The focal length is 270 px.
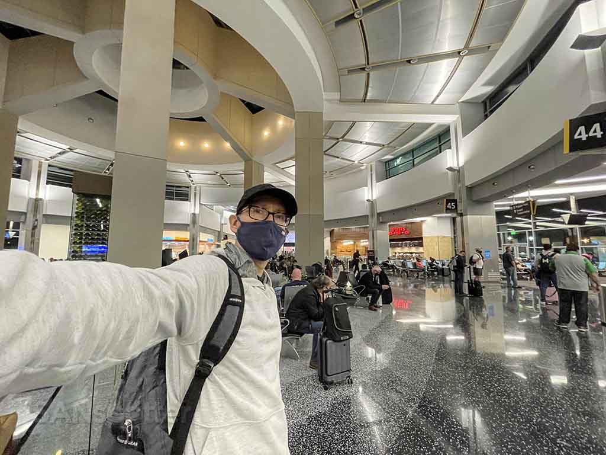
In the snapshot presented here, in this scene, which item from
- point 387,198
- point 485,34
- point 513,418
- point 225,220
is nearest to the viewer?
point 513,418

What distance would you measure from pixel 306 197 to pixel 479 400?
262 inches

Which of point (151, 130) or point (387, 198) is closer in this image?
point (151, 130)

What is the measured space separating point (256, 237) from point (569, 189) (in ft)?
53.4

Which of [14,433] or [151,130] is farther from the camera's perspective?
[151,130]

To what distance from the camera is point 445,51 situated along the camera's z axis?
7.81 metres

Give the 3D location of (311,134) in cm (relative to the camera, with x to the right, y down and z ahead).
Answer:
(29, -310, 889)

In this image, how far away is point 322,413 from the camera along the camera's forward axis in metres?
2.53

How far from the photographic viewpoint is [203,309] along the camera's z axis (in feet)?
2.44

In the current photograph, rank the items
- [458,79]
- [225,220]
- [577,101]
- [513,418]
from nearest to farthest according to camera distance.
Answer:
[513,418] → [577,101] → [458,79] → [225,220]

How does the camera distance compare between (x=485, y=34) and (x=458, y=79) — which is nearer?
(x=485, y=34)

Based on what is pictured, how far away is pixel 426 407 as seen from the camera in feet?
8.48

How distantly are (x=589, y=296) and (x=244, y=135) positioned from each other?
48.0 feet

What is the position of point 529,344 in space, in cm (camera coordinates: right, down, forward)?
(366, 189, 429)

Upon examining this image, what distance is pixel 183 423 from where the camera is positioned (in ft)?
2.38

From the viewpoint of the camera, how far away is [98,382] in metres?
2.31

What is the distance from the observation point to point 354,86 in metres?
9.30

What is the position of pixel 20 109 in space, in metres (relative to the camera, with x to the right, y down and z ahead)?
(-8.96, -3.72, 8.42)

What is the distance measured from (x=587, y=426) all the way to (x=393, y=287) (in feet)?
32.4

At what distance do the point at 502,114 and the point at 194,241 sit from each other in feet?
64.8

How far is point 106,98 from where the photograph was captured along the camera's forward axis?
12.4 m

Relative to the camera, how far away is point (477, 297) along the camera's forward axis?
881 cm

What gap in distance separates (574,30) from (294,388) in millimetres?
9105
